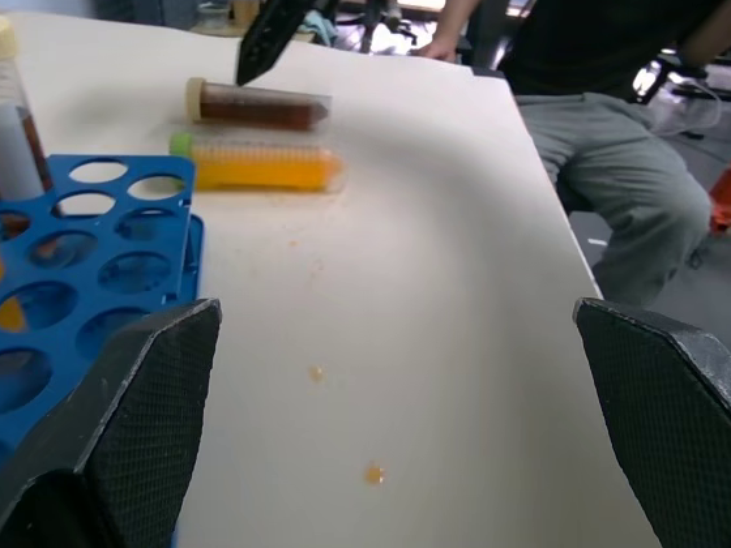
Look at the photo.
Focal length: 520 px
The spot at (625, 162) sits 1.045 meters from the camera.
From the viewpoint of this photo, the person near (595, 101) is 1.091 meters away.
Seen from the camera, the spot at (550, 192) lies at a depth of 0.390 meters.
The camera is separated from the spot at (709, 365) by 0.069 meters.
